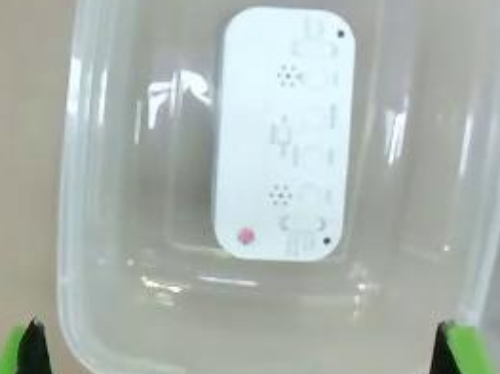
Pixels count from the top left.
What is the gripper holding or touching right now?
The gripper doesn't appear to be holding anything, as its fingers are spread wide apart.
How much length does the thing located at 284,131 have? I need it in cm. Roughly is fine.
13 cm.
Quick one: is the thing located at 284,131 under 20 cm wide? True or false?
True.
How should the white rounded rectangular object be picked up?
Grip it gently by its long sides.
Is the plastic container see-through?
Yes, the container is made of clear, translucent plastic.
